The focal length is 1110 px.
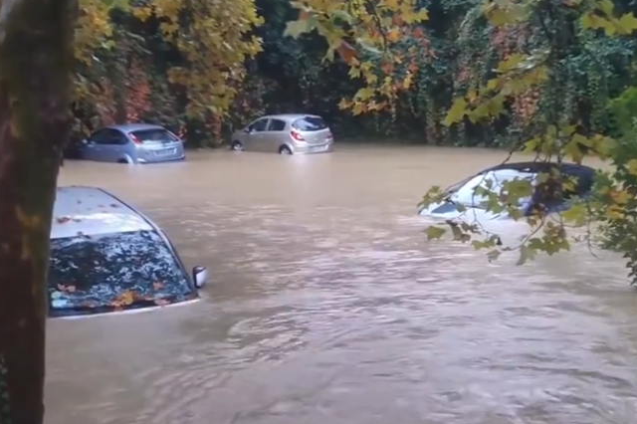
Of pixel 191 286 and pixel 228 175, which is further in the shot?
pixel 228 175

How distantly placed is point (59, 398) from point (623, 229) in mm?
6024

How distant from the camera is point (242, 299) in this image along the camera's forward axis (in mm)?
11038

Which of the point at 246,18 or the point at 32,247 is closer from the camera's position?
the point at 32,247

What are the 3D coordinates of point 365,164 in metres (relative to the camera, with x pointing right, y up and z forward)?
(1.15, 1.15, 27.13)

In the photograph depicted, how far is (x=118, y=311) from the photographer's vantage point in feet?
29.7

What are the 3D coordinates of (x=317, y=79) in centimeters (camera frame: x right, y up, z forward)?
(-5, 426, 3579)

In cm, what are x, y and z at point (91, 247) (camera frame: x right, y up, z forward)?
(-190, -30, 927)

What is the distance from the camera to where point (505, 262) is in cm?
1314

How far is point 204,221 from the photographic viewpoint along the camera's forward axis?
55.7 ft

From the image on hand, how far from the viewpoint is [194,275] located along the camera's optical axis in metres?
10.2

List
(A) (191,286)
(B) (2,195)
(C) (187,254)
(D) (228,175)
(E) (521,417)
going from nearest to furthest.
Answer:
(B) (2,195) < (E) (521,417) < (A) (191,286) < (C) (187,254) < (D) (228,175)

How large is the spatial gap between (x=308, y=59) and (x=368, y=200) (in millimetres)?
16753

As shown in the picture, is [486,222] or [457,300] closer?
[457,300]

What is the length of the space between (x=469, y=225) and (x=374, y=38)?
1257 mm

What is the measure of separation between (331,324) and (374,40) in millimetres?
4477

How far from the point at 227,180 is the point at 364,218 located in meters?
6.76

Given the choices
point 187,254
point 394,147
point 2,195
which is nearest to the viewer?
point 2,195

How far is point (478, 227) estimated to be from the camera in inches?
261

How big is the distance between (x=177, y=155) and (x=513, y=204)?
21.9 meters

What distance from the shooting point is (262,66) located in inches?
1419

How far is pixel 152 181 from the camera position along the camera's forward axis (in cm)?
2296

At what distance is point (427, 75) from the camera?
33.5m
